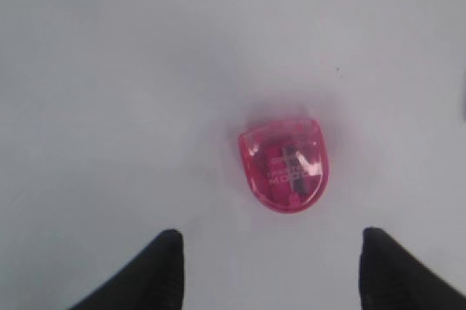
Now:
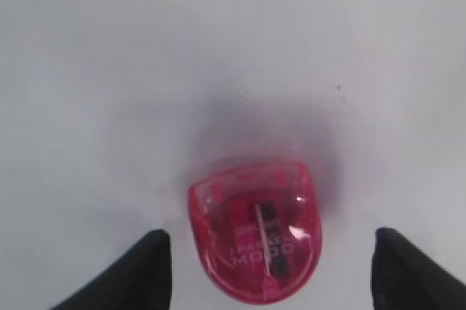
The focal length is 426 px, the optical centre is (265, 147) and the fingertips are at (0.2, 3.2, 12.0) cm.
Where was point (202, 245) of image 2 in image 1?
[249, 173]
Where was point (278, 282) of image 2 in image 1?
[299, 197]
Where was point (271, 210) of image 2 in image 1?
[293, 148]
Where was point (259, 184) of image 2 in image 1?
[285, 132]
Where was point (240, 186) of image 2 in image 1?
[272, 133]
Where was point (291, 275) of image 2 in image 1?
[308, 193]
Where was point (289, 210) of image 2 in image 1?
[305, 149]
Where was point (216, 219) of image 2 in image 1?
[257, 154]
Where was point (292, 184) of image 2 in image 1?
[307, 132]
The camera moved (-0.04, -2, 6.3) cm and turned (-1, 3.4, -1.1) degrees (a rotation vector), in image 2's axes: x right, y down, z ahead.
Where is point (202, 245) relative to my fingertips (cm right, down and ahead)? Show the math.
In image 1: (249, 173)
Lens distortion: small
Corrected for the turn = (249, 173) rotated by (1, -3.4, 1.1) degrees = (223, 165)
Parallax in y = 165 - 245 = -80 px
Pixels from centre = 165 - 147 = 18 px
Depth = (focal length · move down - pixels from centre · move ahead) / parallax = (426 · (-2) - 18 · 6.3) / (-80) = (-852 - 113.4) / (-80) = -965.4 / (-80) = 12.1 cm
Right of the camera = (x - centre x) · depth / focal length = (202 - 265) · 12.1 / 426 = -1.8 cm
Down from the camera = (y - centre y) · depth / focal length = (245 - 147) · 12.1 / 426 = 2.8 cm
Offset = (right, down, depth) - fingertips = (-1.8, 2.8, 12.1) - (0.2, 3.2, 12.0) = (-2.0, -0.4, 0.1) cm
If I closed now, would that point be between the fingertips? maybe
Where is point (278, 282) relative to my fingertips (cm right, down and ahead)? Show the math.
In image 1: (299, 197)
Lens distortion: small
Corrected for the turn = (299, 197) rotated by (1, -3.4, 1.1) degrees = (273, 190)
Parallax in y = 190 - 282 = -92 px
Pixels from centre = 190 - 147 = 43 px
Depth = (focal length · move down - pixels from centre · move ahead) / parallax = (426 · (-2) - 43 · 6.3) / (-92) = (-852 - 270.9) / (-92) = -1122.9 / (-92) = 12.2 cm
Right of the camera = (x - centre x) · depth / focal length = (278 - 265) · 12.2 / 426 = 0.4 cm
Down from the camera = (y - centre y) · depth / focal length = (282 - 147) · 12.2 / 426 = 3.9 cm
Offset = (right, down, depth) - fingertips = (0.4, 3.9, 12.2) - (0.2, 3.2, 12.0) = (0.2, 0.7, 0.2) cm
If I closed now, would that point be between the fingertips? yes
